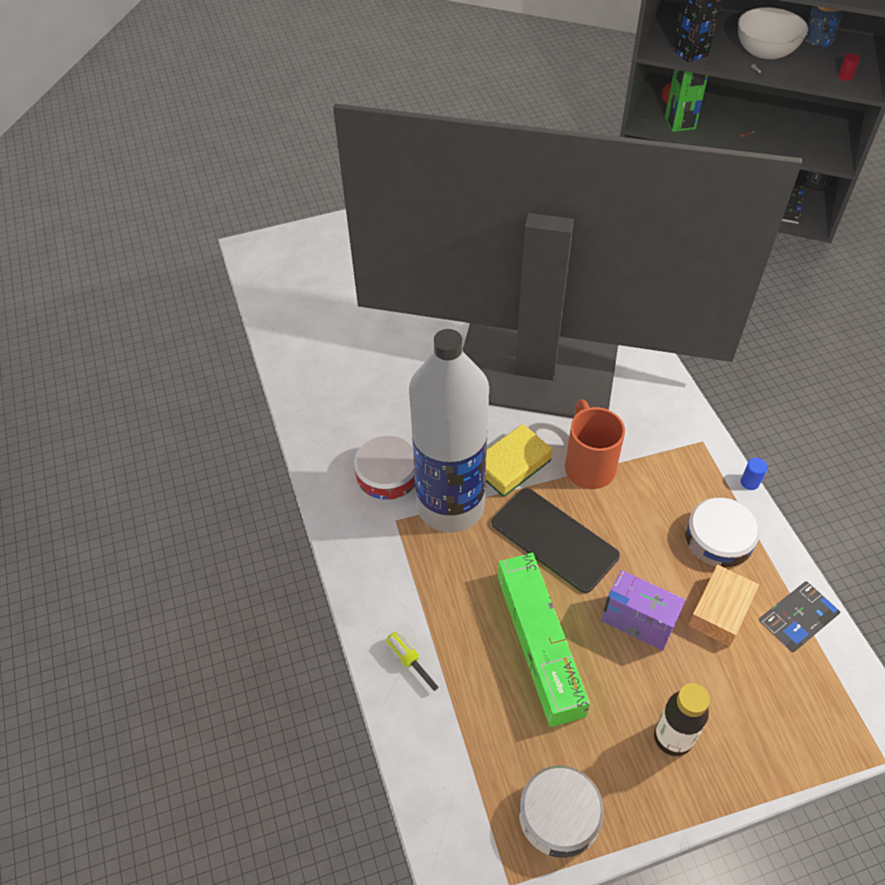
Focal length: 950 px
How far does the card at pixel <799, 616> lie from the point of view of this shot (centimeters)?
112

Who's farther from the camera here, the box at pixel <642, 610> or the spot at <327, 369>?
spot at <327, 369>

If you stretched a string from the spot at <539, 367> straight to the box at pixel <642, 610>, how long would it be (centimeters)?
40

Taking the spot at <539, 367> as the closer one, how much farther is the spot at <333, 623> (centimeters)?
74

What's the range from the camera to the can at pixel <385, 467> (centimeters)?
122

